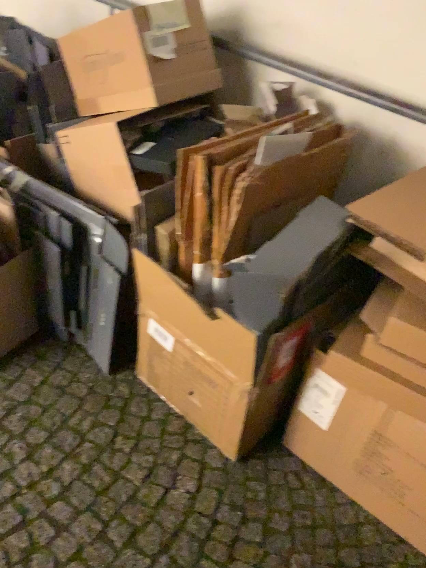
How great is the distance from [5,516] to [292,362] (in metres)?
0.78

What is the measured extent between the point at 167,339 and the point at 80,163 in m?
0.58

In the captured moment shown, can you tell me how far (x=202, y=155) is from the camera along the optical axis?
1.23 metres

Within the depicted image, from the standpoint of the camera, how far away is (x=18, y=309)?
1.61 m

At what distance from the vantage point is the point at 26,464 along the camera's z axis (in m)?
1.41

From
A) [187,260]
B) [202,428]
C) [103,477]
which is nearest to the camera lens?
[187,260]

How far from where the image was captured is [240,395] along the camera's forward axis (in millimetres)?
1369

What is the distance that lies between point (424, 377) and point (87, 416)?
0.94m

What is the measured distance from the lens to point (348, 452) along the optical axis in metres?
1.39

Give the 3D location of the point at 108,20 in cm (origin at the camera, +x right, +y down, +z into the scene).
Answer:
(-30, -75, 151)

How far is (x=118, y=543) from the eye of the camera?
4.22ft

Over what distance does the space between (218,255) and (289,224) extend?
0.18m

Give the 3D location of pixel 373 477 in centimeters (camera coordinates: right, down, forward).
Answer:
(40, 48, 136)

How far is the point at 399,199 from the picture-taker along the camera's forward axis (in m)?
1.26

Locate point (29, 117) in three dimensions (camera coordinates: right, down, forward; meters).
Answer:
(-0.59, -0.53, 1.71)

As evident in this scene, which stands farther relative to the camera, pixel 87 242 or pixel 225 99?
pixel 225 99

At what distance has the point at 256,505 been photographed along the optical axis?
4.64 ft

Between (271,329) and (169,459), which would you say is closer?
(271,329)

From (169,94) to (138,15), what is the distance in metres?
0.42

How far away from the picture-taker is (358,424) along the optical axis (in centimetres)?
132

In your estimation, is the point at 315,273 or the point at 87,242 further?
the point at 87,242

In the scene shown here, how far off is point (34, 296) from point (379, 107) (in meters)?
1.16

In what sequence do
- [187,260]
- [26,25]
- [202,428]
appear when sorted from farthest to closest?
1. [26,25]
2. [202,428]
3. [187,260]
